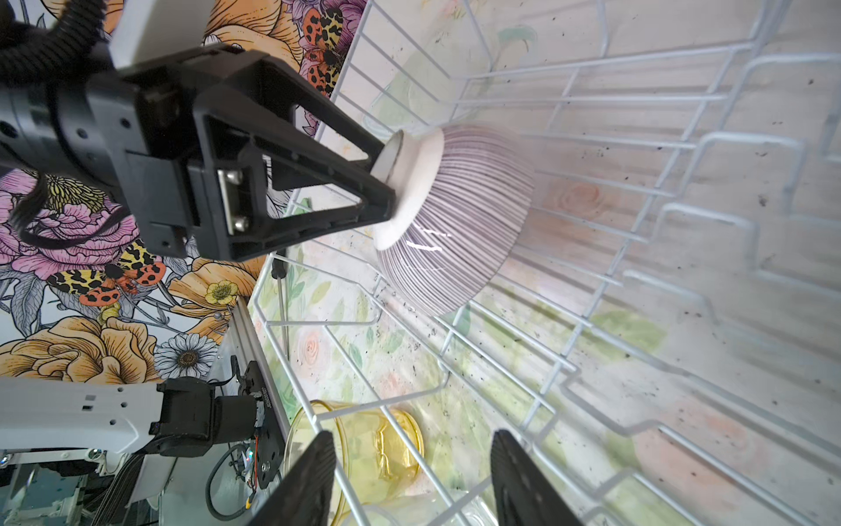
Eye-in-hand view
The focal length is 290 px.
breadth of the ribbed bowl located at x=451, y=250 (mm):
45
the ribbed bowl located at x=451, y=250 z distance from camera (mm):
137
